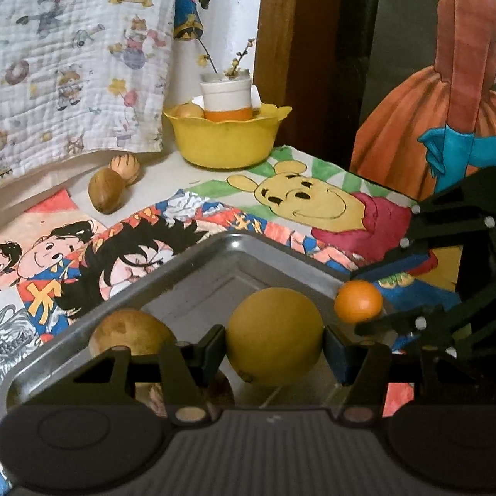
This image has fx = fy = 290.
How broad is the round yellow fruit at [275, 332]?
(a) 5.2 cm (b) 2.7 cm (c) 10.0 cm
(a) 5.2 cm
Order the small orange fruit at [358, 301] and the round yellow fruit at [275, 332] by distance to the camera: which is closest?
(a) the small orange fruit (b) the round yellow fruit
(b) the round yellow fruit
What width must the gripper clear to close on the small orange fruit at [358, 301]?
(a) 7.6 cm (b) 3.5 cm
(b) 3.5 cm
